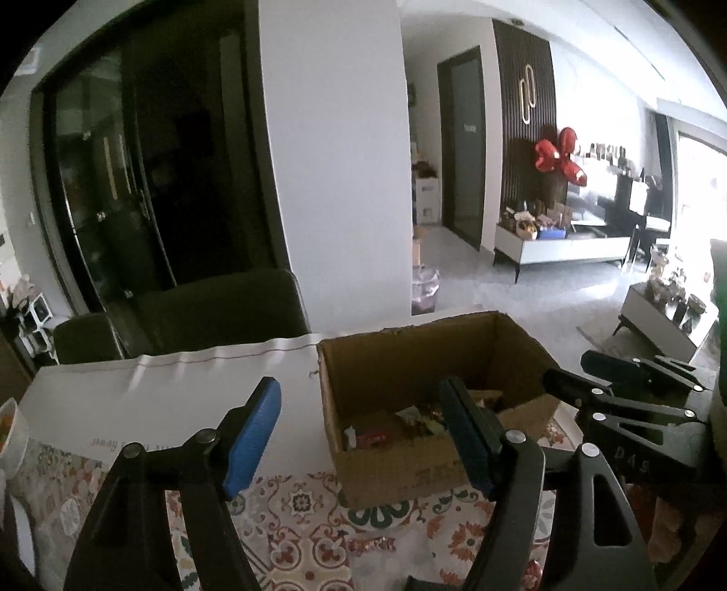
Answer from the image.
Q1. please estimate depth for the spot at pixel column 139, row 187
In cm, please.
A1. 96.4 cm

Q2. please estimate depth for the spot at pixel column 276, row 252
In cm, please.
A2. 122.1 cm

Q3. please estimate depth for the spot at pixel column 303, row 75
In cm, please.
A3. 81.1 cm

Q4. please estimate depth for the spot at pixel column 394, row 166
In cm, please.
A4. 110.6 cm

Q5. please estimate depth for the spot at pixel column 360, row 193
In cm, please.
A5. 114.9 cm

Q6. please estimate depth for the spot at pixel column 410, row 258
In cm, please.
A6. 137.7 cm

